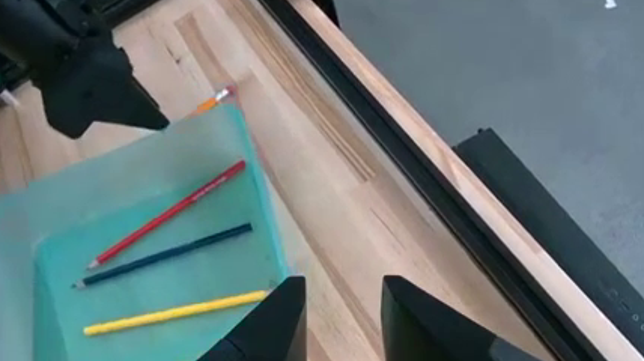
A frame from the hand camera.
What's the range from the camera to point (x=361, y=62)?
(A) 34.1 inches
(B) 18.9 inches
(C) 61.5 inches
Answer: B
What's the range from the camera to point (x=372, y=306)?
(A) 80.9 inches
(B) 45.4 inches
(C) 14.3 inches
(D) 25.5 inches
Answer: C
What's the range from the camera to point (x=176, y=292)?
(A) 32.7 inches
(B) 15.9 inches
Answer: B
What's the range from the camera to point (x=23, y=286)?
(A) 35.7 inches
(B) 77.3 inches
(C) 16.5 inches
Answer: C
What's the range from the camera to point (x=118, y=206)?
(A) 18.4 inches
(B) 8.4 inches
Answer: A
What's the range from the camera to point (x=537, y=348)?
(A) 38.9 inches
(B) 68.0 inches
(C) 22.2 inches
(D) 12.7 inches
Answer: D
